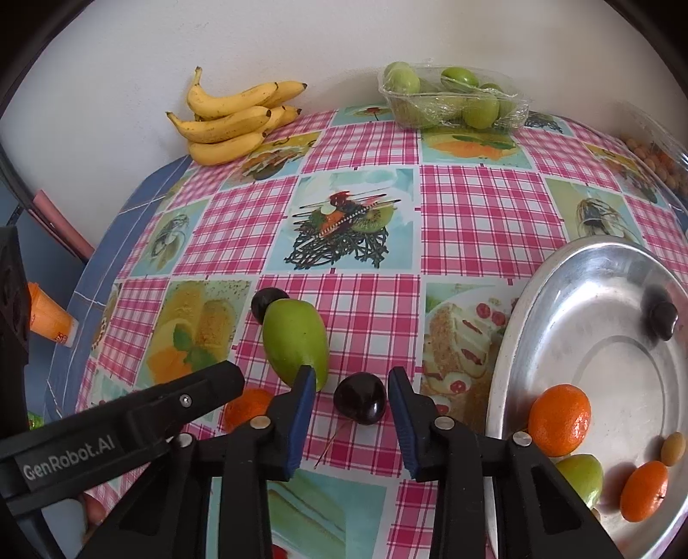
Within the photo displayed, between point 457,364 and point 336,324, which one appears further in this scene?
point 336,324

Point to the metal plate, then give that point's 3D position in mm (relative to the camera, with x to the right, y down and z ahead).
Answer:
(559, 310), at (130, 4, 125)

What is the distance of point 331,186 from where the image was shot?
23.2 centimetres

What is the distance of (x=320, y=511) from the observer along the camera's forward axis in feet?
0.372

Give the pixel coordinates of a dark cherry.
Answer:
(663, 320)

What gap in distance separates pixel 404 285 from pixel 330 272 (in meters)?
0.054

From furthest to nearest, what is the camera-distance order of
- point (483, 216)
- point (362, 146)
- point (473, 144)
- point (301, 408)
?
1. point (362, 146)
2. point (473, 144)
3. point (483, 216)
4. point (301, 408)

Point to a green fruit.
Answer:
(581, 473)

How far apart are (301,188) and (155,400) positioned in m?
0.230

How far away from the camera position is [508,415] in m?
0.098

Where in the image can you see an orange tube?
[50,320]

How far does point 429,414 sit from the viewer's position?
0.267 feet

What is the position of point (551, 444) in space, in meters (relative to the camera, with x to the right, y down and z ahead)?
(0.093, 0.065, 0.082)

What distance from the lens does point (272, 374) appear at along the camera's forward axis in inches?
6.34

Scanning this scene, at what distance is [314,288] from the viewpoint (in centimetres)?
18.3

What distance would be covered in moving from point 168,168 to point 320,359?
0.619 metres

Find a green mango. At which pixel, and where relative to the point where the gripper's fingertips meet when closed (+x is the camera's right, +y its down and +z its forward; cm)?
(296, 340), offset (-2.8, -1.8, 0.3)

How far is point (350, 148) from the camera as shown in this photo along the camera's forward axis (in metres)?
0.260

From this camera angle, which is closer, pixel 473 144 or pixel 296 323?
pixel 296 323

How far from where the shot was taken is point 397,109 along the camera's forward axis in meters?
0.237

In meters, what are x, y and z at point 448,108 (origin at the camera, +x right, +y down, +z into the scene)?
(0.108, -0.212, 0.215)

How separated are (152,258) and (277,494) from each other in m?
0.310
